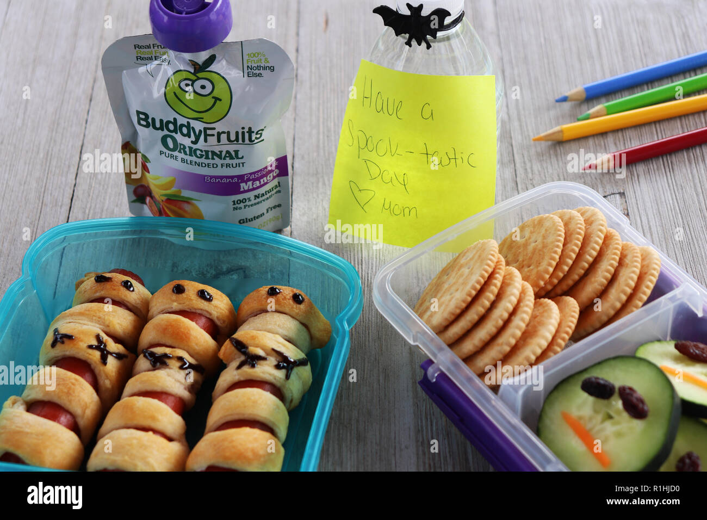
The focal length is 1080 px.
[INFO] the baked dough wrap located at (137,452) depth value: 39.0 centimetres
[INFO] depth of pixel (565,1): 63.7 centimetres
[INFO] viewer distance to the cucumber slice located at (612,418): 38.9 centimetres
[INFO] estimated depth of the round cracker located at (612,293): 42.9 centimetres
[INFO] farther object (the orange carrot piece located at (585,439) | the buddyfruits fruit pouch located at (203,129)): the buddyfruits fruit pouch
